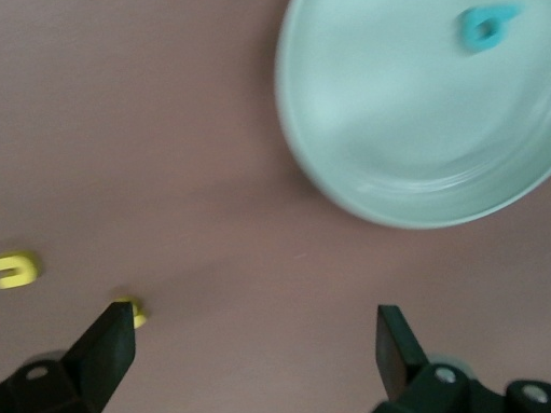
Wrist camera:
Prompt: Give me the range from the camera to the green plate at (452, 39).
Response: around 25.0 cm

Prompt: Find the left/right offset of the green plate relative to the tips of the gripper.
Response: 11.2 cm right

Prompt: Do the fingers need to come up or go down in the wrist cam's view to aim at the green plate?
Response: up

